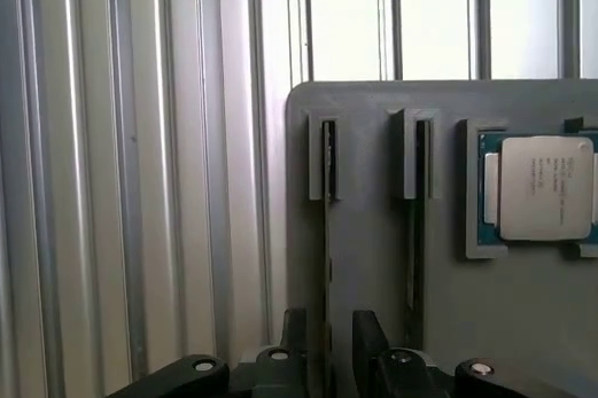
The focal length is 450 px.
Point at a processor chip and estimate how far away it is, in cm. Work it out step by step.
Position in the image: (546, 170)
Edges: (546, 135), (546, 240)
Size in the image = 240 - 135 = 105 px
Real size: about 4.2 cm
Depth = focal length * real size / size in the image = 450 * 4.2 / 105 = 18.0 cm
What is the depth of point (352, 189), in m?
0.20
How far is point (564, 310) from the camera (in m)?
0.20
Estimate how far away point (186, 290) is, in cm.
20.7
